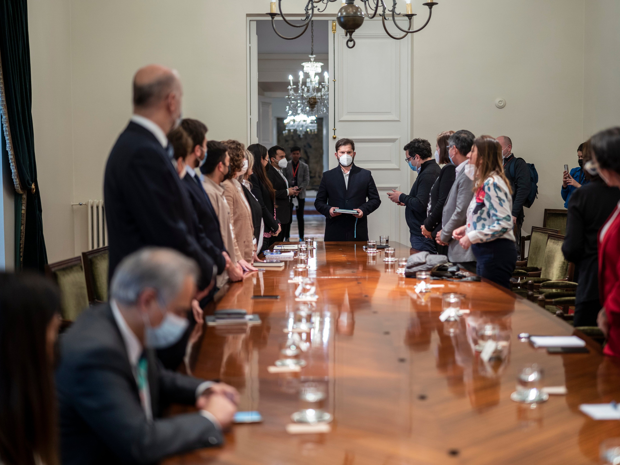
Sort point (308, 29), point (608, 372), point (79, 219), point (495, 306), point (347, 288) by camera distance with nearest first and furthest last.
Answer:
point (608, 372) → point (495, 306) → point (347, 288) → point (79, 219) → point (308, 29)

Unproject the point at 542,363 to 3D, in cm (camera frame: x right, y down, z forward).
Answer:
(73, 41, 186)

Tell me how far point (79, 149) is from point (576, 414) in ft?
22.4

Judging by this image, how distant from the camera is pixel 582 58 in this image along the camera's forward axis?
7305 mm

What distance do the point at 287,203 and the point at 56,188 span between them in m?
2.91

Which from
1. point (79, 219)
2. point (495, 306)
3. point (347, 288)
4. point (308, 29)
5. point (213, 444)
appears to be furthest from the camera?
point (308, 29)

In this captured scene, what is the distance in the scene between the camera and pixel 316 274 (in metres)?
3.61

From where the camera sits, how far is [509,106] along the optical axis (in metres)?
7.36

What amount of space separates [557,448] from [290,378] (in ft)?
2.38

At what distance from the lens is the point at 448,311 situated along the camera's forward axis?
2393 mm

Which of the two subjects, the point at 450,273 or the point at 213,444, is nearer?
the point at 213,444

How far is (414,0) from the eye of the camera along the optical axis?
720cm

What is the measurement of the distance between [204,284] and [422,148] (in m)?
3.70

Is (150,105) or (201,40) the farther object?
(201,40)

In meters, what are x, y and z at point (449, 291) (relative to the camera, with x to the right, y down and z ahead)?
(0.70, 0.30, 3.01)

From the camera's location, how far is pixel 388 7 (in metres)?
7.10

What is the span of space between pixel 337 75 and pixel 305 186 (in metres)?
3.32

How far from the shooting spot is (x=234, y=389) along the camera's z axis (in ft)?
5.31

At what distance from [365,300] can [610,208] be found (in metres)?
1.31

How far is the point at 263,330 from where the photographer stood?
2.22m

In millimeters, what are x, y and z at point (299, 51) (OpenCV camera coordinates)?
(-206, -3649, 12074)

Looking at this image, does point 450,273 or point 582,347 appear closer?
point 582,347

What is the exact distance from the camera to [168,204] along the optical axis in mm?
2019
